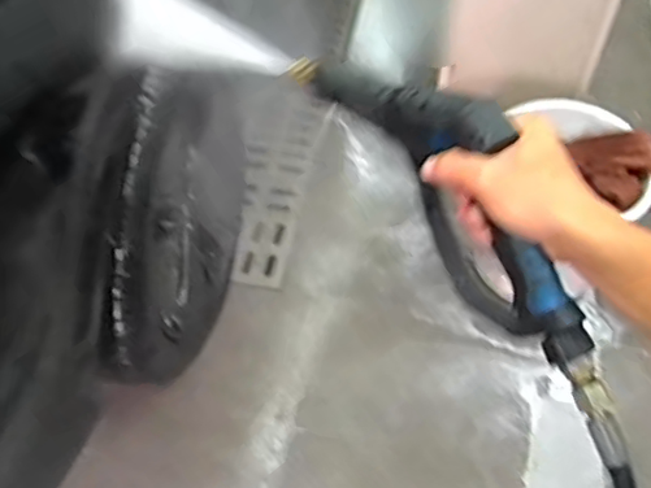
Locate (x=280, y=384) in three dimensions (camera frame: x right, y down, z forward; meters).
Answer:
(-0.115, 0.358, 1.842)

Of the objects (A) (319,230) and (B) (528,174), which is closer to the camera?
(B) (528,174)

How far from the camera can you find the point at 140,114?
4.129 feet

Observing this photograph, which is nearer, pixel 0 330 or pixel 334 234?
pixel 0 330

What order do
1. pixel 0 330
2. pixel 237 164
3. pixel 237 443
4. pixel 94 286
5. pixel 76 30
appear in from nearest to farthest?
1. pixel 76 30
2. pixel 94 286
3. pixel 0 330
4. pixel 237 443
5. pixel 237 164

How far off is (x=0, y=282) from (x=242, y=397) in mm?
643

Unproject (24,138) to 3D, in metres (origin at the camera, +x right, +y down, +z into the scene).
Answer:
(-0.589, -0.207, 1.436)

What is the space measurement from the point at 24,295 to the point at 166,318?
0.950 ft

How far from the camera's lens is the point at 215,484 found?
1680 millimetres

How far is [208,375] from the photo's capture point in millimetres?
1832

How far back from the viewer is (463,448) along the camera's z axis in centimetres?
181.5

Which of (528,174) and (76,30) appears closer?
(528,174)

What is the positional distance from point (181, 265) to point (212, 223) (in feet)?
0.823

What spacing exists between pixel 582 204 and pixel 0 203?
1.249 metres

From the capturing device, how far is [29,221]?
1.470 meters

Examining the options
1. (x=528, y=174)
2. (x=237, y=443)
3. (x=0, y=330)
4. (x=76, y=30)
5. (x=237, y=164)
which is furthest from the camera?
(x=237, y=164)

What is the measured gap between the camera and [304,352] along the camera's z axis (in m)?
1.936

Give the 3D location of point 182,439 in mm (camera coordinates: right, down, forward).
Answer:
(-339, 465, 1734)

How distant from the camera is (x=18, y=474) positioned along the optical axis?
1.437m

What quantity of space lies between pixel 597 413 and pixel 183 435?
1385 millimetres

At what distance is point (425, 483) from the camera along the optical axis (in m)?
1.690

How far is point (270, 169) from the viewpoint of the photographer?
2.377 metres

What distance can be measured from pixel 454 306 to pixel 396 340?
189 millimetres
